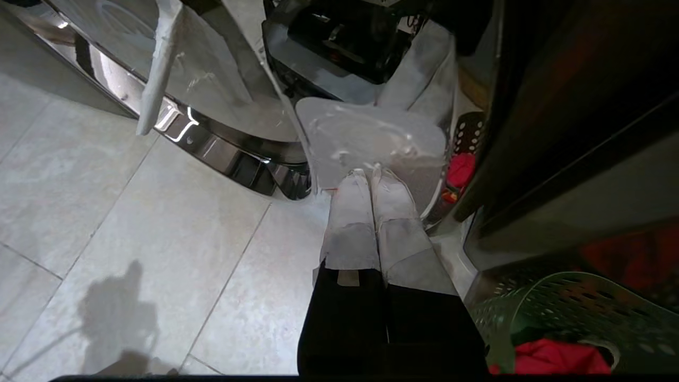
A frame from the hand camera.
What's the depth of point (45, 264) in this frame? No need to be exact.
Along the camera's viewing axis, point (45, 264) is 79 cm out.

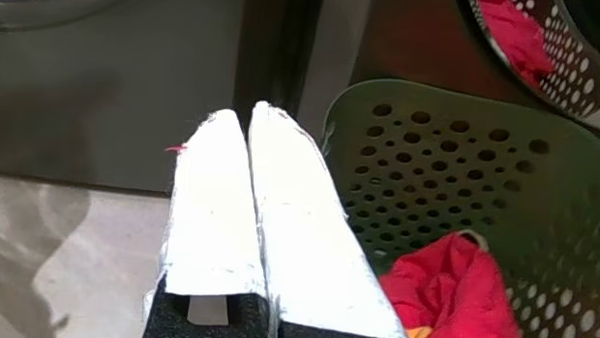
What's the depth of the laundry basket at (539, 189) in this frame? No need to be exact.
Along the camera's viewing axis, the laundry basket at (539, 189) is 73 cm out.

